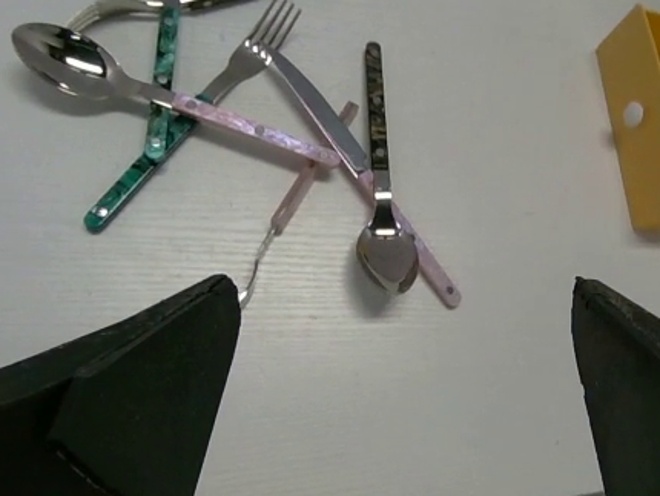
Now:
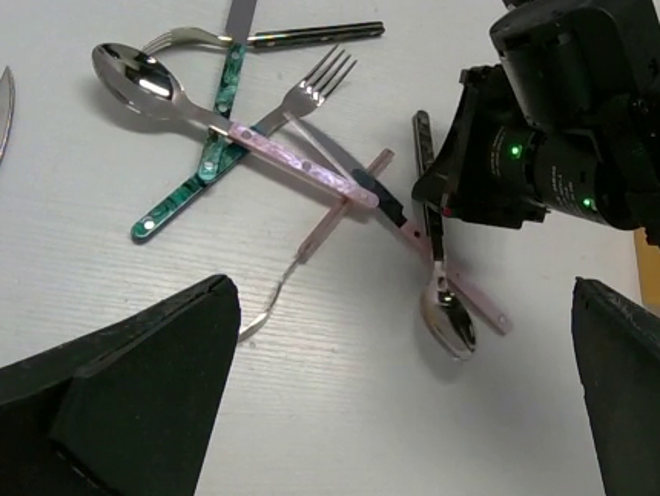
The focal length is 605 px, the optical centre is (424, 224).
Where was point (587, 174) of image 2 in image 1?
moved
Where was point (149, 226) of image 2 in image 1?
[102, 214]
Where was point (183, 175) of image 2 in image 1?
[131, 156]
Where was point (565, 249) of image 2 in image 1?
[547, 181]
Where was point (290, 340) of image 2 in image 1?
[266, 311]
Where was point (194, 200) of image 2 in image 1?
[146, 180]
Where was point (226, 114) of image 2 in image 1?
[167, 85]
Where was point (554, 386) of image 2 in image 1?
[547, 324]
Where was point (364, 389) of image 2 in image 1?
[348, 352]
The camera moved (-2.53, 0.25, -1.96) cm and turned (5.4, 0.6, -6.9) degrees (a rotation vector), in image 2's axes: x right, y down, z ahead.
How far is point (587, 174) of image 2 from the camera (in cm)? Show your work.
Same point in image 1: it moved, so can't triangulate
Depth ≈ 29.9 cm
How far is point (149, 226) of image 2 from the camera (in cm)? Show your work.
Same point in image 1: (102, 214)
Lens distortion: small
Without the rotation = (102, 214) rotated by (-5.4, -0.6, 6.9) degrees = (94, 232)
Parallax in x = 94 - 149 = -55 px
Pixels from centre = 94 - 424 = -330 px
Depth = (focal length * move right - pixels from centre * move ahead) / parallax = (605 * (-2.53) - (-330) * (-1.96)) / (-55) = (-1530.65 - 646.8) / (-55) = -2177.45 / (-55) = 39.6 cm
